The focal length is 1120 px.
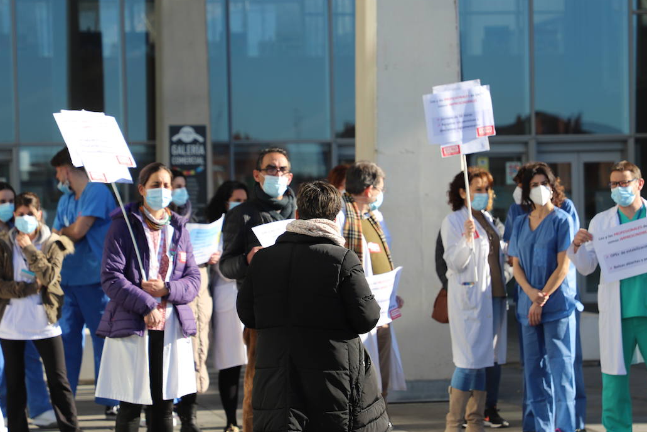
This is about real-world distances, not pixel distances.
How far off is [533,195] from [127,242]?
2.87 meters

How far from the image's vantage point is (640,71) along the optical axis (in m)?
18.6

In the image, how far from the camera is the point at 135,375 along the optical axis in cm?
656

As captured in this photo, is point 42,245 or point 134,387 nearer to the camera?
point 134,387

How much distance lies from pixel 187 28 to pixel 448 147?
9.83m

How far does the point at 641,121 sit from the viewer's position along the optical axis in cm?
1864

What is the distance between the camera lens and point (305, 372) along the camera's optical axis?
515 centimetres

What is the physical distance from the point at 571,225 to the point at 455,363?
49.9 inches

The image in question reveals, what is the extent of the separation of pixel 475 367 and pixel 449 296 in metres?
0.60

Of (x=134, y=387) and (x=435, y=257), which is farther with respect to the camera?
(x=435, y=257)

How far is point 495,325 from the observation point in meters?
8.36

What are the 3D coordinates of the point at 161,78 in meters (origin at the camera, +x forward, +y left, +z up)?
(17.29, 2.48, 2.10)

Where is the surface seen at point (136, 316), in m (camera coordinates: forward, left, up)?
(6.60, 1.09, -0.59)

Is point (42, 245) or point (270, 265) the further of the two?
point (42, 245)

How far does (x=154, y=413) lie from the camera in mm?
6602

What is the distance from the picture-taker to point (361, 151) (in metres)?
10.8

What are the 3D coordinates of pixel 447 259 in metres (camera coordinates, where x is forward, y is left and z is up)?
(8.12, -0.90, -0.31)

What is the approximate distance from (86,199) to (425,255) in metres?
3.14

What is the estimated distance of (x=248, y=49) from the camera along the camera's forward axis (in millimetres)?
18024

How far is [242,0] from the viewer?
17988 millimetres

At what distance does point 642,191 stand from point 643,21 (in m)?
2.87

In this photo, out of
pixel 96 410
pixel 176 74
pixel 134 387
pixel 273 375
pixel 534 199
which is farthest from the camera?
pixel 176 74

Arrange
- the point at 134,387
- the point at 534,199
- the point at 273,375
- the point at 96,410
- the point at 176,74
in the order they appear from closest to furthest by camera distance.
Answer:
the point at 273,375 < the point at 134,387 < the point at 534,199 < the point at 96,410 < the point at 176,74
